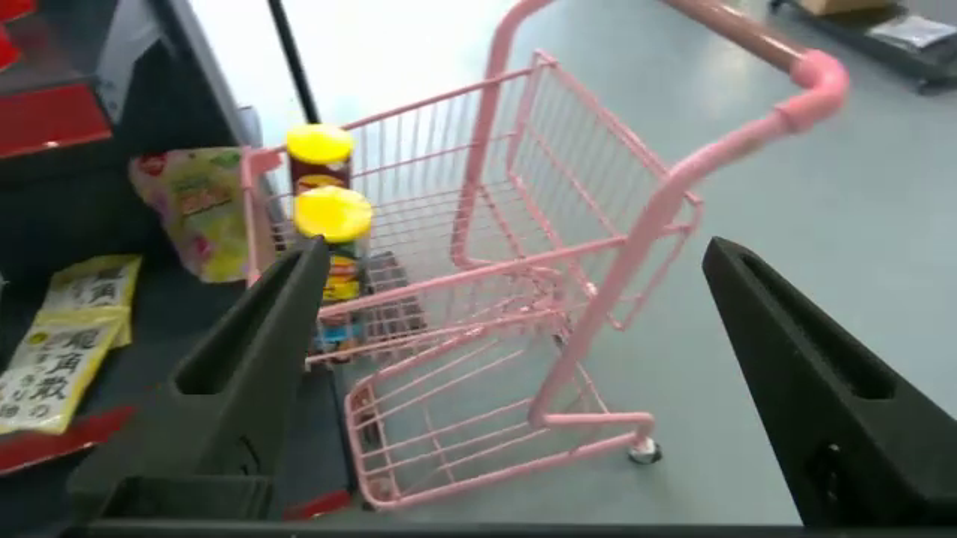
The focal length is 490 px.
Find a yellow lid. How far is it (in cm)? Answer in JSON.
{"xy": [334, 209], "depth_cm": 43.3}
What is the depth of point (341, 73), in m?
2.233
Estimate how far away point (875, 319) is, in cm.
139.2
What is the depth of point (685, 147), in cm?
190.1
